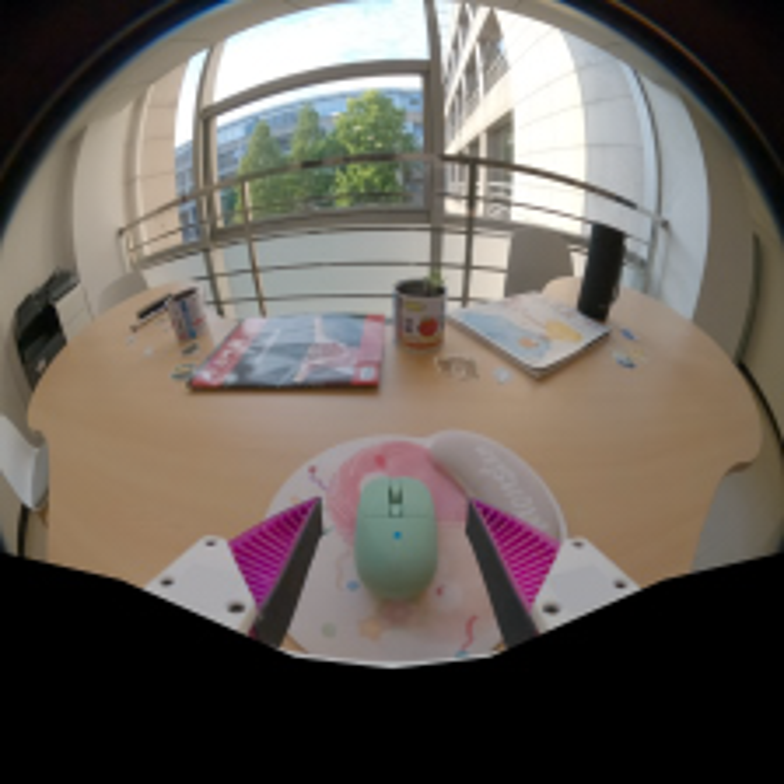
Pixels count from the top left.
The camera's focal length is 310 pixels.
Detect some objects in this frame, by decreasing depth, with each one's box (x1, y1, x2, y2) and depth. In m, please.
- white chair: [504, 228, 574, 298]; 1.134 m
- black cylindrical speaker: [578, 224, 626, 322]; 0.503 m
- pen cup: [168, 287, 206, 343]; 0.465 m
- red and gray magazine: [189, 315, 385, 392]; 0.425 m
- pen cup: [392, 280, 448, 350]; 0.389 m
- green computer mouse: [354, 476, 438, 598]; 0.178 m
- round pink mouse pad: [266, 434, 500, 665]; 0.167 m

